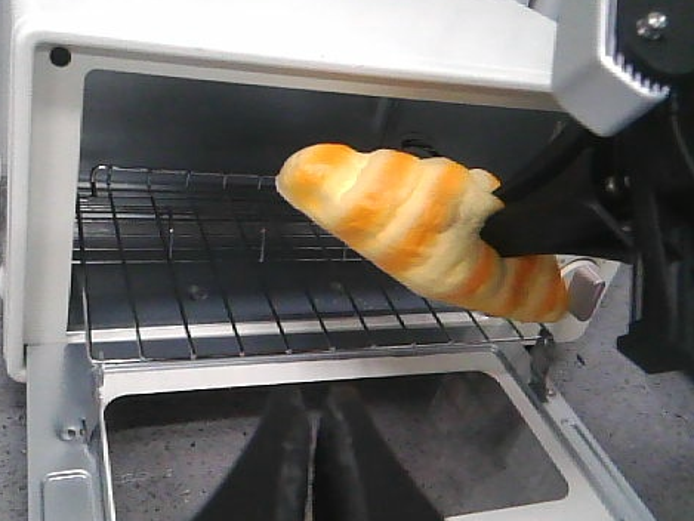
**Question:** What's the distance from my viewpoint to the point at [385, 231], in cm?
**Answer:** 30.7 cm

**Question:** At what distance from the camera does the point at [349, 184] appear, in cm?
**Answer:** 30.7 cm

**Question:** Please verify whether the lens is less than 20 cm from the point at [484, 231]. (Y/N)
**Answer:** N

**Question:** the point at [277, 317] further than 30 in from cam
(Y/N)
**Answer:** N

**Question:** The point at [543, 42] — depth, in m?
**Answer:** 0.445 m

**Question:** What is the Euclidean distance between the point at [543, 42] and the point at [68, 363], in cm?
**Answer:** 32.6 cm

